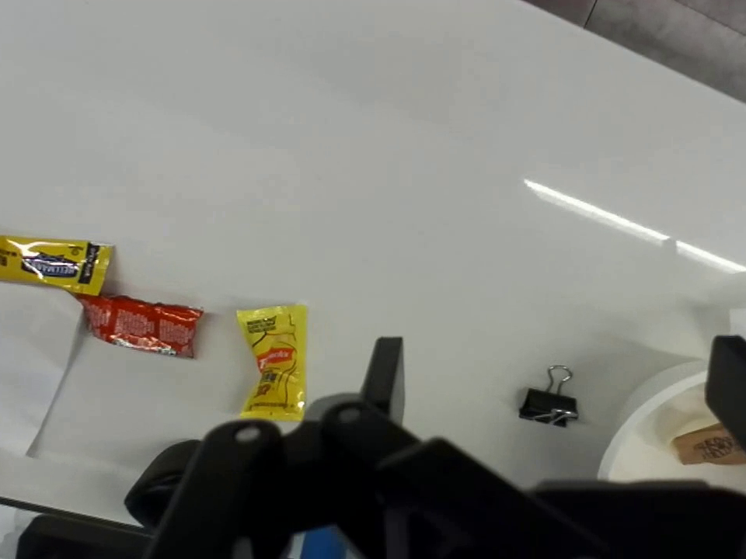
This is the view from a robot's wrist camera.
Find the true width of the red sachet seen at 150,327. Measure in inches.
It measures about 1.1in.
